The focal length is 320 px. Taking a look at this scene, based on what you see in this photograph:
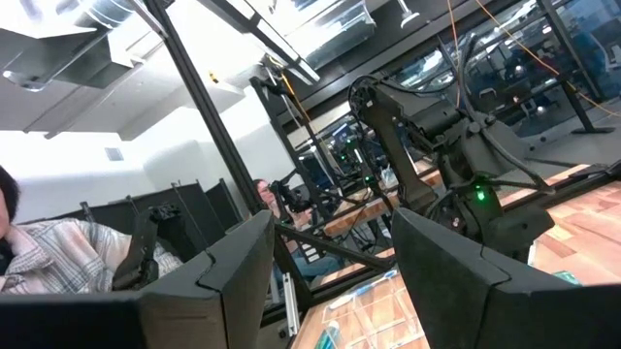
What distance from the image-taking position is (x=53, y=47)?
2092 millimetres

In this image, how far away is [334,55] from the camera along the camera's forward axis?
13.975 ft

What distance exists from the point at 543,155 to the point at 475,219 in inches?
170.19

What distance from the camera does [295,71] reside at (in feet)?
11.635

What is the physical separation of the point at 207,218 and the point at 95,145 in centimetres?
178.6

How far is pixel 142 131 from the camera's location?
4.052 metres

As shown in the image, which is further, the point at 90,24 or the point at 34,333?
the point at 90,24

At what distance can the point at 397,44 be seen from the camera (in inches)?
162.50

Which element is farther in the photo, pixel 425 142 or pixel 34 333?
pixel 425 142

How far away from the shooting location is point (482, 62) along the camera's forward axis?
12.661ft

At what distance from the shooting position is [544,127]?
388.9 cm

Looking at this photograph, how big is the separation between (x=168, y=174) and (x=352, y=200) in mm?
2779

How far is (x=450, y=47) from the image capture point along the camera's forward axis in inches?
156.21

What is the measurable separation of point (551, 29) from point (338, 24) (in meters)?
2.502

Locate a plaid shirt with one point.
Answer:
[58, 256]

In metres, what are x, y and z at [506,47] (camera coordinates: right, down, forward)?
(2.381, -1.507, 3.785)

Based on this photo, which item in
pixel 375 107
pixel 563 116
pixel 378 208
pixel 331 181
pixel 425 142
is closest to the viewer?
pixel 425 142

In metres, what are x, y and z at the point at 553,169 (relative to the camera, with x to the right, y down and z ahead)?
(2.519, -0.036, 3.225)
